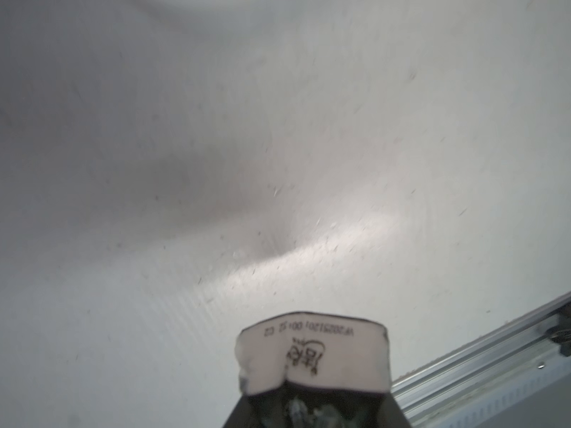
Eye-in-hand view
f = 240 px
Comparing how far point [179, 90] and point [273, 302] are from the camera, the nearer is point [179, 90].
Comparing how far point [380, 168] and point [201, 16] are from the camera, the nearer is point [201, 16].
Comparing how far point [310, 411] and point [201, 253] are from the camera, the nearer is point [310, 411].
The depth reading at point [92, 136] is 13.3 cm.
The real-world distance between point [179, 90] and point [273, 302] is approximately 14.1 cm.
